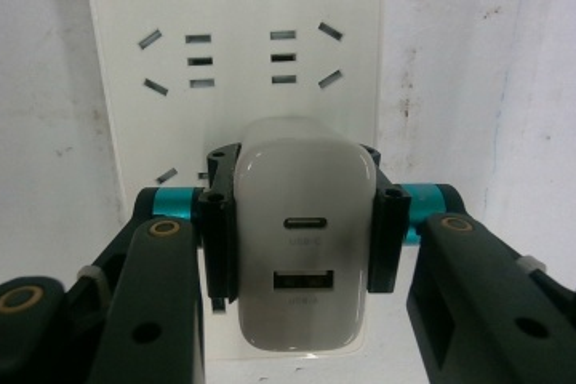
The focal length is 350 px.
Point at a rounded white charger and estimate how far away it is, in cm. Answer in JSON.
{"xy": [303, 247], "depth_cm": 8.8}
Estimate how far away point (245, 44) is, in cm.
10.1
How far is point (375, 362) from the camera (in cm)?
16.9
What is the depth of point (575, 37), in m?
0.129
